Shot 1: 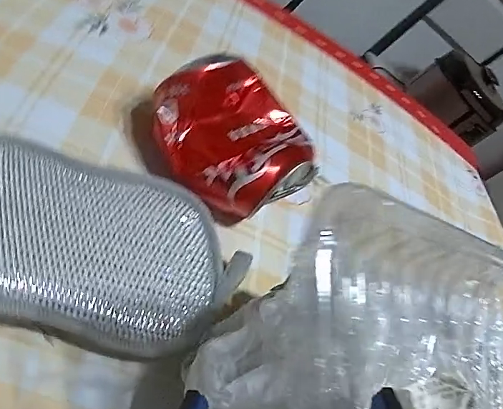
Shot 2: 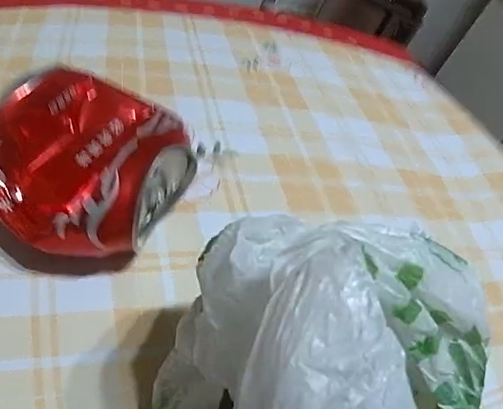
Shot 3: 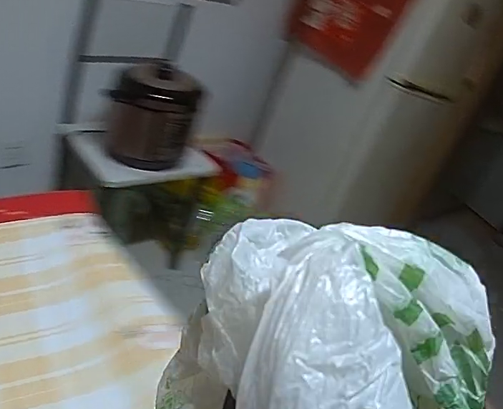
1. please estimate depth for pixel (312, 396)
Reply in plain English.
Measured from the camera, pixel (312, 396) is 8 centimetres away.
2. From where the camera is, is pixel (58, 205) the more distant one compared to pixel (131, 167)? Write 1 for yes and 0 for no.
0
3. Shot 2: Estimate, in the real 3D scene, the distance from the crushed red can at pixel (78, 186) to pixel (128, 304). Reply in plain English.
The estimated distance from pixel (128, 304) to the crushed red can at pixel (78, 186) is 6 centimetres.
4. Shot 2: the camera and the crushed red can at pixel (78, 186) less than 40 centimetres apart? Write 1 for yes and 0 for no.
1
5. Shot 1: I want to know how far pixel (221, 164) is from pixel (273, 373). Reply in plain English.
The 3D distance between pixel (221, 164) and pixel (273, 373) comes to 13 centimetres.
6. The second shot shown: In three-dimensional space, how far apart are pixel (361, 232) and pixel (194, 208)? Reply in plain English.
The vector from pixel (361, 232) to pixel (194, 208) has a length of 14 centimetres.
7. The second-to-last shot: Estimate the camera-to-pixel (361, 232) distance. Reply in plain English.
Pixel (361, 232) appears at a camera distance of 12 centimetres.
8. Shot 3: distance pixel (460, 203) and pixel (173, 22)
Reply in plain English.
The direct distance between pixel (460, 203) and pixel (173, 22) works out to 243 centimetres.
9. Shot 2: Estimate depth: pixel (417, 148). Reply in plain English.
Pixel (417, 148) lies at roughly 36 centimetres from the camera.
